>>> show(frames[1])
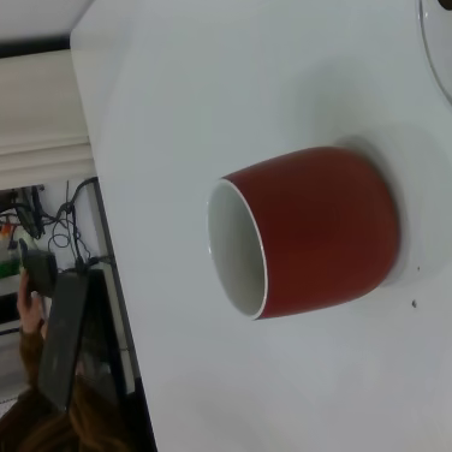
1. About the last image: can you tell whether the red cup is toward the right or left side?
Right
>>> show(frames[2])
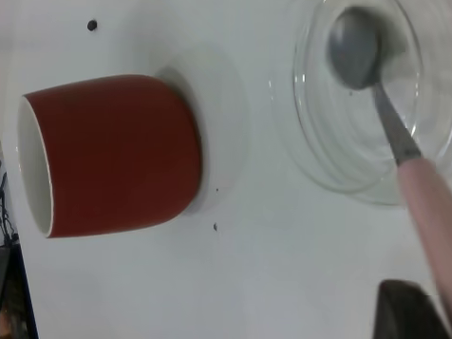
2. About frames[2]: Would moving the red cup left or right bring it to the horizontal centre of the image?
Right
